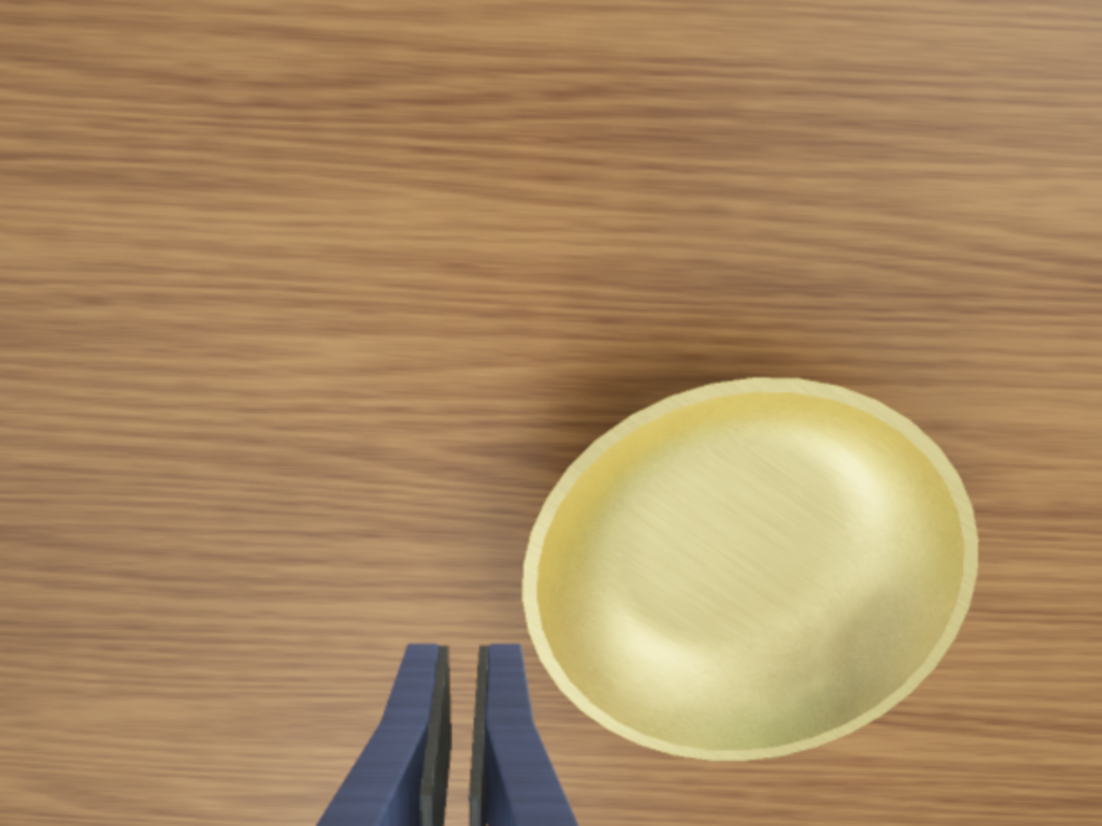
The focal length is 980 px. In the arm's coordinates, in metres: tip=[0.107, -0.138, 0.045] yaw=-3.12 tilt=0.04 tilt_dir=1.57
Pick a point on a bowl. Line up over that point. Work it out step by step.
Bowl: pixel (749, 569)
Going straight down, the gripper lands at: (480, 507)
Gap right in the picture ≈ 0.065 m
Gap up in the picture ≈ -0.014 m
Picture right, in the arm's axes = (cos(yaw), sin(yaw)) = (cos(-3.12), sin(-3.12)) = (-1.000, -0.022)
Picture up, in the arm's axes = (-sin(yaw), cos(yaw)) = (0.022, -1.000)
Move = gap right * picture right + gap up * picture up = 0.065 * (-1.000, -0.022) + (-0.014) * (0.022, -1.000) = (-0.065, 0.013) m
Goal = tip + move = (0.107, -0.138) + (-0.065, 0.013) = (0.042, -0.125) m
Distance to move = sqrt((-0.065)^2 + 0.013^2) = 0.066 m
Already lined up (within 0.02 m)? 0.066 >= 0.02, so no
